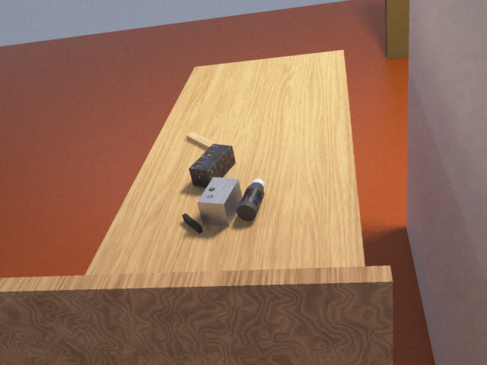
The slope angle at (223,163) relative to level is 90°.
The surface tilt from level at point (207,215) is 90°.
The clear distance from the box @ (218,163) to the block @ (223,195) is 0.044 m.
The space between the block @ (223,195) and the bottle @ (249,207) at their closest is 0.010 m.
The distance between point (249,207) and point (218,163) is 0.192 m.
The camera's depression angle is 33°.
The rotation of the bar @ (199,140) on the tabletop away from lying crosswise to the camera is 51°.
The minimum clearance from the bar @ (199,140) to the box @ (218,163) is 0.060 m.
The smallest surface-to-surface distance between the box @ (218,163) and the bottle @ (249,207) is 0.100 m.
